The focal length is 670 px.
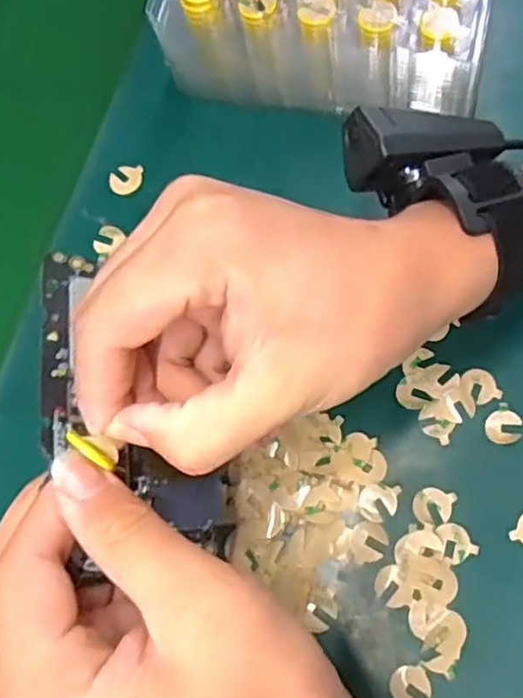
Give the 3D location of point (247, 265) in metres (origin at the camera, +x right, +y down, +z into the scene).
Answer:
(-0.003, -0.025, 0.203)

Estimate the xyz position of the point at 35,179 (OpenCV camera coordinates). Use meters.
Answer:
(-0.224, -0.173, 0.717)

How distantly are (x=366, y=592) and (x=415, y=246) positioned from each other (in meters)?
0.159

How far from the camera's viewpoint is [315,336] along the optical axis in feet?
0.699

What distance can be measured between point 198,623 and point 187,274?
0.333 feet

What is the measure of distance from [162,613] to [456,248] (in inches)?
6.05

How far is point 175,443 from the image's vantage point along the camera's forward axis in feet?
0.707

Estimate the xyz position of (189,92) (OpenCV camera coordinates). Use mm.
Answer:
(-40, -147, 390)

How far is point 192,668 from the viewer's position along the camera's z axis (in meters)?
0.194

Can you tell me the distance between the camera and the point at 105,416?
0.746 feet

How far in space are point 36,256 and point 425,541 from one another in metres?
0.572

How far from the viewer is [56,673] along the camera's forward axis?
0.193 m

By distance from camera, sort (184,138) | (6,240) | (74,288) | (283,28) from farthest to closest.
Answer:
(6,240)
(184,138)
(283,28)
(74,288)

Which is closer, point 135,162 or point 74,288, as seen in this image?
point 74,288

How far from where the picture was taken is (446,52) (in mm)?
322

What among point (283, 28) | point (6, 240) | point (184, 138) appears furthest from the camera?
point (6, 240)

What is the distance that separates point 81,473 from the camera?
9.01 inches

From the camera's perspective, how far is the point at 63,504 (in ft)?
0.738

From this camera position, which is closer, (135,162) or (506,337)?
(506,337)

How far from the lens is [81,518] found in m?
0.222

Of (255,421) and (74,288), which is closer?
(255,421)

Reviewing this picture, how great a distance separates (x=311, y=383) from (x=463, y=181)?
0.097 meters

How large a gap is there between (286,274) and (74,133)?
0.580m
